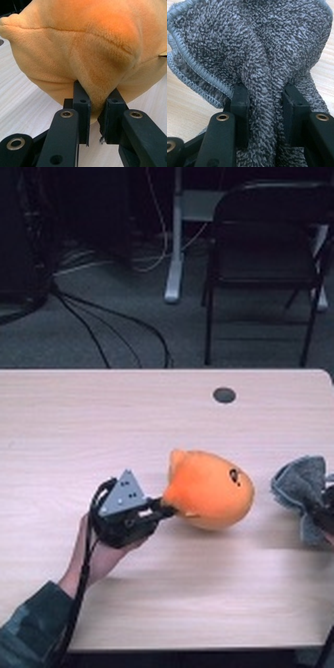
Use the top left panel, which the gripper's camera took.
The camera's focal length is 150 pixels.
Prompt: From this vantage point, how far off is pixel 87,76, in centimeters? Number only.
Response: 8.7

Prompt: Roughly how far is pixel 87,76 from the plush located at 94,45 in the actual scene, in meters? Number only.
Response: 0.018

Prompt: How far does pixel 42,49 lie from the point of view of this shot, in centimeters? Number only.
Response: 9.3

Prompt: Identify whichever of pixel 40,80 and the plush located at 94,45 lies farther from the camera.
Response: pixel 40,80

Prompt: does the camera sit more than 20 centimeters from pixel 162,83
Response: yes

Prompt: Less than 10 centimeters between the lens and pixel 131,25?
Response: yes

